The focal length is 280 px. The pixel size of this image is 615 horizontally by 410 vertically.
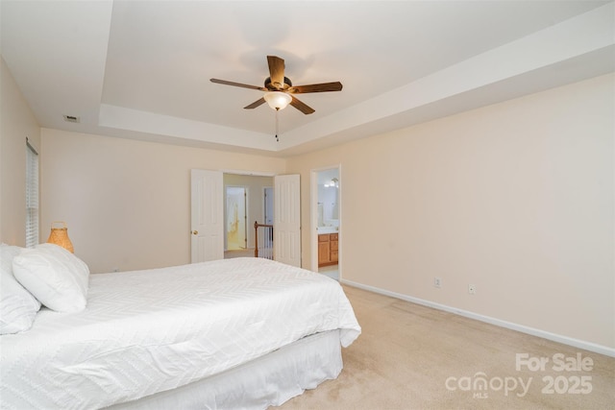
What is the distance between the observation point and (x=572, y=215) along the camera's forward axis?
259 centimetres

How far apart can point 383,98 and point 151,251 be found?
13.6 feet

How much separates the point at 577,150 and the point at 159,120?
495cm

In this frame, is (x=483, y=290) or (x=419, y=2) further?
(x=483, y=290)

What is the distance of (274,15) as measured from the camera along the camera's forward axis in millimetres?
2064

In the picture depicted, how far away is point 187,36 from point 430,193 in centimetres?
316

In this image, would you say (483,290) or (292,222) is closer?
(483,290)

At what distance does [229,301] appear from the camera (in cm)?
175

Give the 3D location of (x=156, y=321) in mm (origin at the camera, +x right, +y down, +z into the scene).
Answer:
(-803, 617, 1492)

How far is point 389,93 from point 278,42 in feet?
5.19

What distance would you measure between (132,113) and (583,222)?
5314 millimetres

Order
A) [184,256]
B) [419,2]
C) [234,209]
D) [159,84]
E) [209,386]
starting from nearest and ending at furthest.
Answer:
1. [209,386]
2. [419,2]
3. [159,84]
4. [184,256]
5. [234,209]

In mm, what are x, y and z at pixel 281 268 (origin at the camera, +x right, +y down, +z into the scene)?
(-249, 599, 2656)

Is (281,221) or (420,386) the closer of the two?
(420,386)

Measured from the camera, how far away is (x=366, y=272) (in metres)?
4.49

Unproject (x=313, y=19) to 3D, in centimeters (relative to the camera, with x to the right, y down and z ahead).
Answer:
(5, -139, 211)

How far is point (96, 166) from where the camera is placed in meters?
4.12

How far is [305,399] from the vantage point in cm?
188

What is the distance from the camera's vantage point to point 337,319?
7.11ft

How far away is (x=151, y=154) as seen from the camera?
15.0 feet

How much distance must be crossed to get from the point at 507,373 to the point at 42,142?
5752mm

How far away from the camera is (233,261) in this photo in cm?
295

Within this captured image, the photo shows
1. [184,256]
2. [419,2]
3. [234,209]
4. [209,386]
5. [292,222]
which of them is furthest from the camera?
[234,209]
